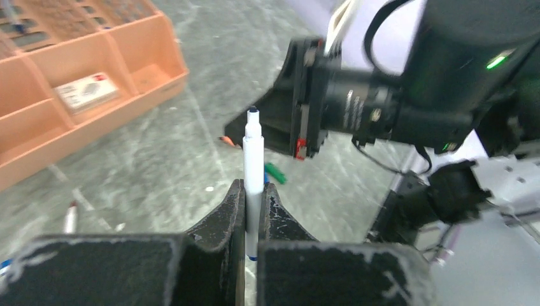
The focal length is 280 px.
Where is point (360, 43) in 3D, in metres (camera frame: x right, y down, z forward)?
(0.224, -0.276, 0.675)

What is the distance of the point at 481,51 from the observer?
0.430ft

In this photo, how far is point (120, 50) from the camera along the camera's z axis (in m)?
0.337

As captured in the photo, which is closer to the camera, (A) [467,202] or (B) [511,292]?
(A) [467,202]

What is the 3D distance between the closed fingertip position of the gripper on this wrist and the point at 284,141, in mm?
119

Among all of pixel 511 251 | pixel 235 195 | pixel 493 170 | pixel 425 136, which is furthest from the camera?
pixel 511 251

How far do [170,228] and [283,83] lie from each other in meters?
0.212

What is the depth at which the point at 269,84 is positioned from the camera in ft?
1.673

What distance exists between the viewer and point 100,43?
0.995ft

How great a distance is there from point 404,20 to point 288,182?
46.1 centimetres

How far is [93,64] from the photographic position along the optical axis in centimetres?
31.6

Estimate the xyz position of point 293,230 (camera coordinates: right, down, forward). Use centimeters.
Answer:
(0.7, 2.3, 8.2)

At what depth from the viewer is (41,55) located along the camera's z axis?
26.0 cm

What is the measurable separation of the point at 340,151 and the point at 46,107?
16.97 inches

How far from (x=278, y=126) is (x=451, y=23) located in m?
0.152

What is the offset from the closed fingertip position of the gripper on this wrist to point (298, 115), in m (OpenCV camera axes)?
(0.030, -0.051, 0.082)

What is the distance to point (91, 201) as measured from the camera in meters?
0.297

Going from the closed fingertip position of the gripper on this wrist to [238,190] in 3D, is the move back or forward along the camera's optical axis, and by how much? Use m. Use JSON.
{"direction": "back", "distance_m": 0.027}

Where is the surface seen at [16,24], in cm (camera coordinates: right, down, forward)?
(-31.3, -16.1, 33.7)

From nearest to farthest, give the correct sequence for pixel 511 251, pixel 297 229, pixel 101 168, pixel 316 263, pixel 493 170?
pixel 316 263
pixel 297 229
pixel 101 168
pixel 493 170
pixel 511 251

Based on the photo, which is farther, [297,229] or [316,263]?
[297,229]

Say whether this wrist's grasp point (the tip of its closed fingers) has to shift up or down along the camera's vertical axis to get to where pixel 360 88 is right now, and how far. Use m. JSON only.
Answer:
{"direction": "up", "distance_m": 0.068}

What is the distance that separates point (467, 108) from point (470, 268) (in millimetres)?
503

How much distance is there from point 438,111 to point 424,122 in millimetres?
17

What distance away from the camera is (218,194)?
367mm

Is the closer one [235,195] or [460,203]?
[235,195]

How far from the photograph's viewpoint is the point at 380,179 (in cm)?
52.7
